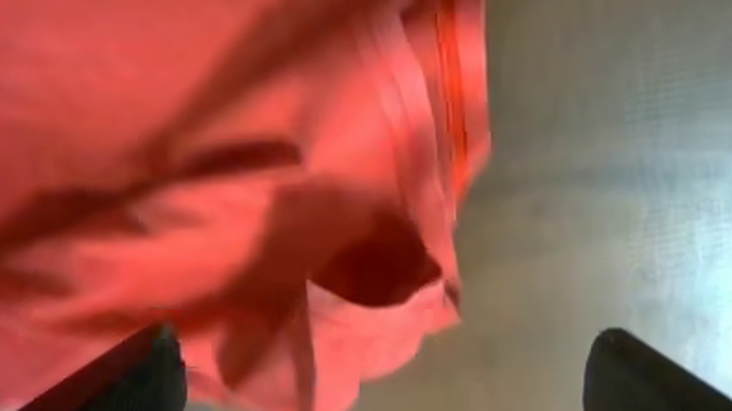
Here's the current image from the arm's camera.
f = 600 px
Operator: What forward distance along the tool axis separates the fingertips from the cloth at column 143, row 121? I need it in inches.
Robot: 5.1 in
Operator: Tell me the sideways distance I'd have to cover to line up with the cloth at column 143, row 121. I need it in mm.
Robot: 89 mm left
